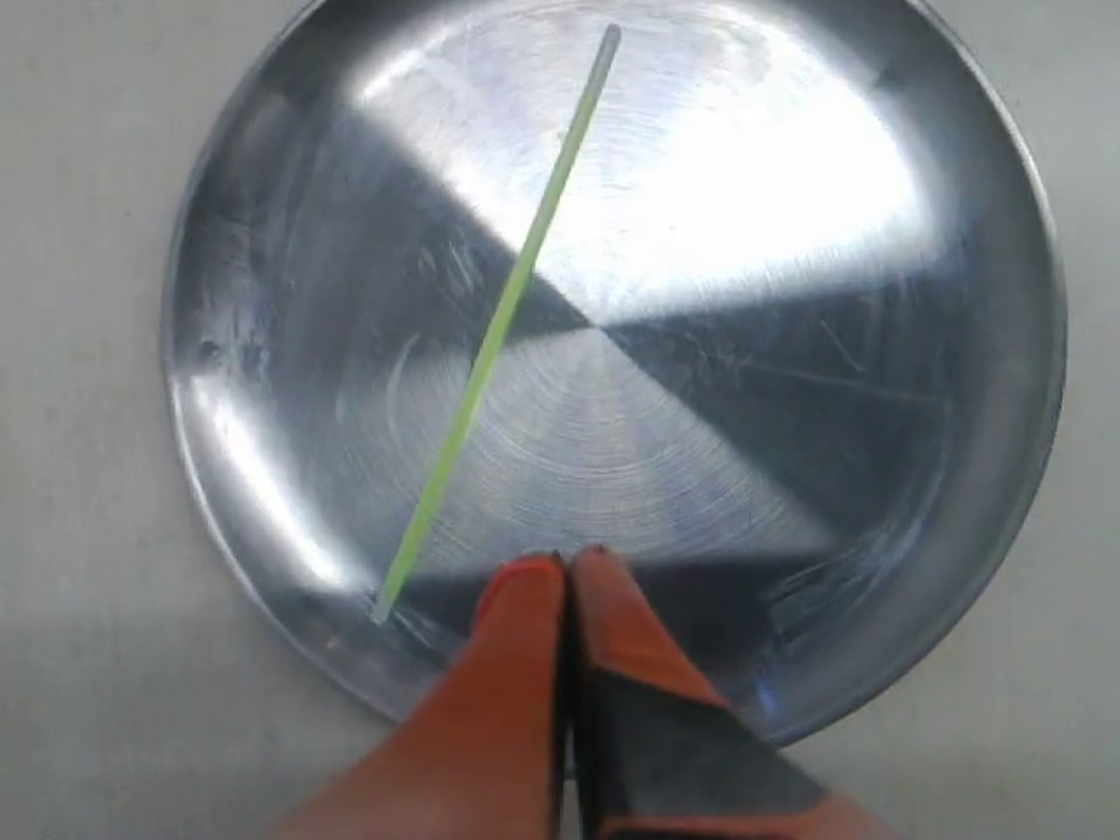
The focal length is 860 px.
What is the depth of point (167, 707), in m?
0.276
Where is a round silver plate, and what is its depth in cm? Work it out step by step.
Position in the image: (776, 384)
Edge pixels: (167, 370), (1063, 370)
Apparent size = 1063 - 167 = 896 px
Physical size: about 26.5 cm
Depth = focal length * physical size / apparent size = 860 * 26.5 / 896 = 25.4 cm
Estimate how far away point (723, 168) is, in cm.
26.3
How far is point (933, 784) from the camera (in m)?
0.259
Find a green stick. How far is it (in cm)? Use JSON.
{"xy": [426, 511], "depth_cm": 27.0}
